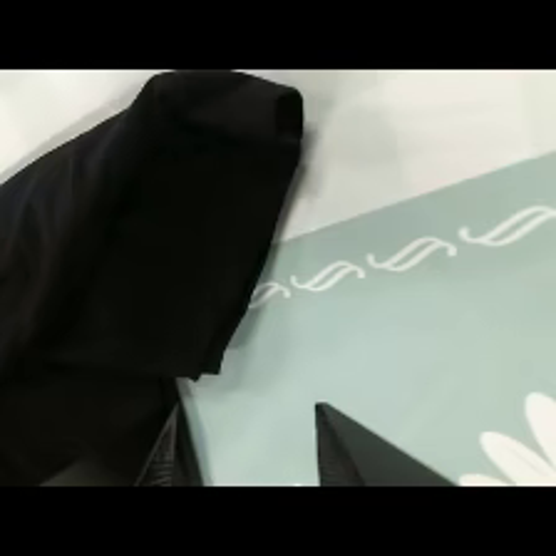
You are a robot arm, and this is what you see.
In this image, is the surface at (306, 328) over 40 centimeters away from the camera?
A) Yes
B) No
B)

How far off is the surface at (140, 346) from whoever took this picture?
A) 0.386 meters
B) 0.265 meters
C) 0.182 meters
B)

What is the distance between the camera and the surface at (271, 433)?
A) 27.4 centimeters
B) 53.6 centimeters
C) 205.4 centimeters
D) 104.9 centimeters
A)

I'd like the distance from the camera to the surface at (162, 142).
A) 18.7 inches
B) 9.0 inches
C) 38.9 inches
B)

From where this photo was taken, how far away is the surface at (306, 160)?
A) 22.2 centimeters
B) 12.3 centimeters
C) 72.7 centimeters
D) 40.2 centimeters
A)

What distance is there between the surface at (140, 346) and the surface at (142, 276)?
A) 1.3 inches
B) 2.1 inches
A)

